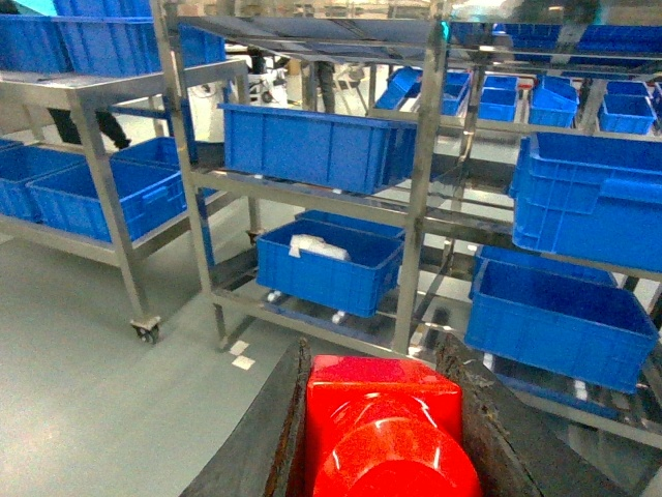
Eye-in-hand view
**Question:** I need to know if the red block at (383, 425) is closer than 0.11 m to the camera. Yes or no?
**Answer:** yes

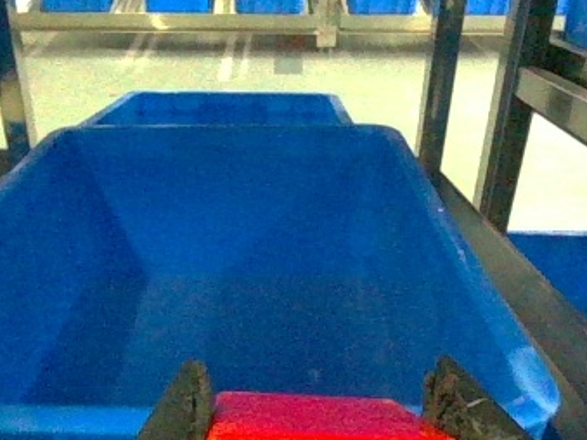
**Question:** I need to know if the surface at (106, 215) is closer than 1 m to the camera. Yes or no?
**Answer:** yes

